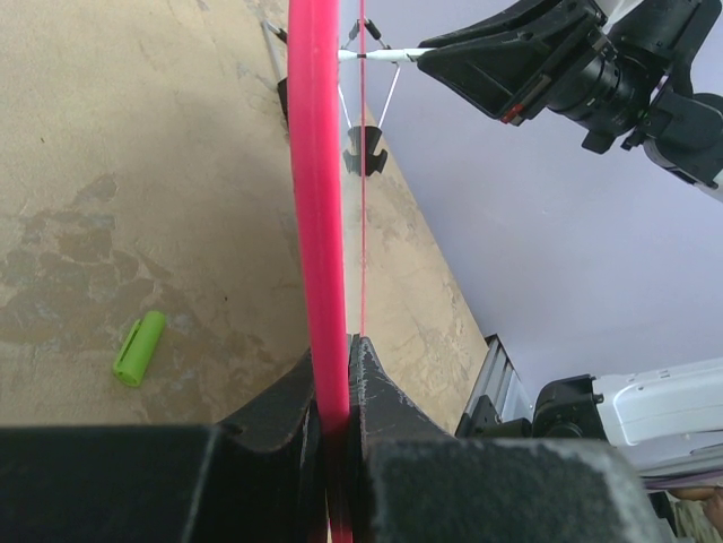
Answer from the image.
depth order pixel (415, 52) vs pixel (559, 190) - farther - pixel (559, 190)
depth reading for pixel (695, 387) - 392 mm
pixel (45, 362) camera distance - 195 mm
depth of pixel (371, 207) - 570 mm
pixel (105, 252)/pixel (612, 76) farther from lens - pixel (612, 76)
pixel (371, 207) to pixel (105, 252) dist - 369 mm
